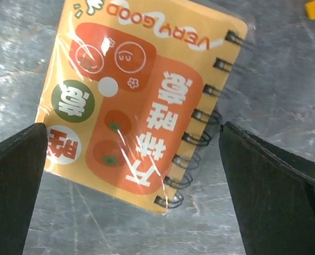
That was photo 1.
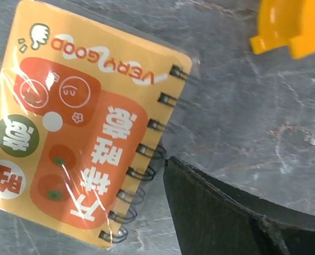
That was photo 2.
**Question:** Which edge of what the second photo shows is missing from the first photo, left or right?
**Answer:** Right.

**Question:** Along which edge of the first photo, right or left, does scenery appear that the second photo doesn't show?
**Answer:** Left.

